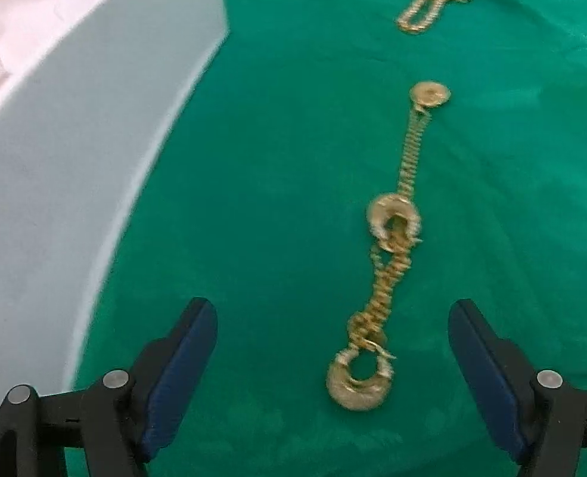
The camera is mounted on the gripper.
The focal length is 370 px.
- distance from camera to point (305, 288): 5.9 in.
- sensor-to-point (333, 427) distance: 4.7 in.
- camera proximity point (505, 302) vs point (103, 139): Point (505, 302).
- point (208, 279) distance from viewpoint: 6.1 in.
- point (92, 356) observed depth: 5.5 in.
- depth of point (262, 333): 5.5 in.
